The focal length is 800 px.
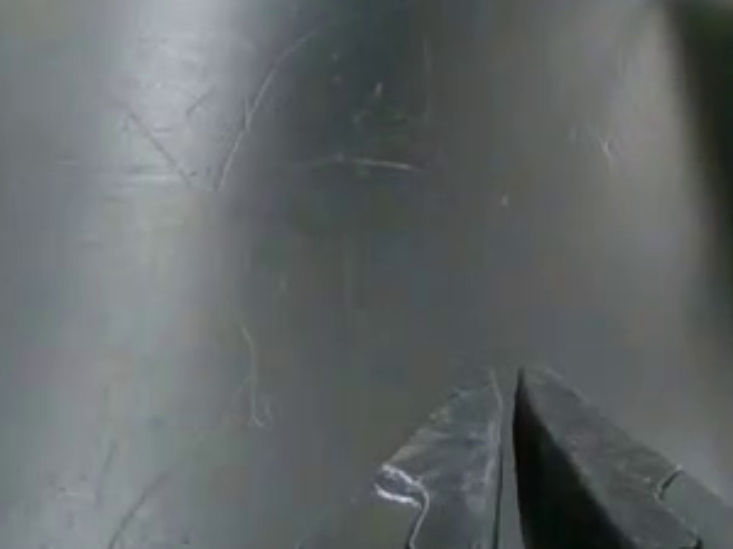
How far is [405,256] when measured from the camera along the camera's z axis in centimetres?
25.4

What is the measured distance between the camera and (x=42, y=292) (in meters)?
0.22

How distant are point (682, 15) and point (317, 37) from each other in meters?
0.17

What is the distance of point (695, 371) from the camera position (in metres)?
0.26

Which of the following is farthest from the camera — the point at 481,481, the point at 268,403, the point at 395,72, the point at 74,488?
the point at 395,72

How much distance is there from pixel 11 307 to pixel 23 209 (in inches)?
1.23

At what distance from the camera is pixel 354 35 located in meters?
0.30

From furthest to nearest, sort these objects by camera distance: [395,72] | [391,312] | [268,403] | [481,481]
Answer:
[395,72], [391,312], [268,403], [481,481]

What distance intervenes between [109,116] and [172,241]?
4.9 centimetres

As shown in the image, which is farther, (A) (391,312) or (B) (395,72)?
(B) (395,72)

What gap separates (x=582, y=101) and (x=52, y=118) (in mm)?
189

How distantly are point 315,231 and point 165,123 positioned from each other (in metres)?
0.06

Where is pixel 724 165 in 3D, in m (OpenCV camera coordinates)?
(0.143, -0.044, 0.307)

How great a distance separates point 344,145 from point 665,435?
0.14 meters

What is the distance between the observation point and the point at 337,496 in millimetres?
212

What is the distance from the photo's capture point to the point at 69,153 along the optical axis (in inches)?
9.76

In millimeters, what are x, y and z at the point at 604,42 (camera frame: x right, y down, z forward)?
(100, -98, 328)

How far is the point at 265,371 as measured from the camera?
0.741 feet

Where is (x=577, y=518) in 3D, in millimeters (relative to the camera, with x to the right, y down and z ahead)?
(20, 23, 72)

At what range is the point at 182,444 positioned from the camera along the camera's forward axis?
21.1 cm

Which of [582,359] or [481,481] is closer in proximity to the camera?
[481,481]

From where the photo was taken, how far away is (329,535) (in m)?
0.06

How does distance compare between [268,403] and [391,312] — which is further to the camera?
[391,312]
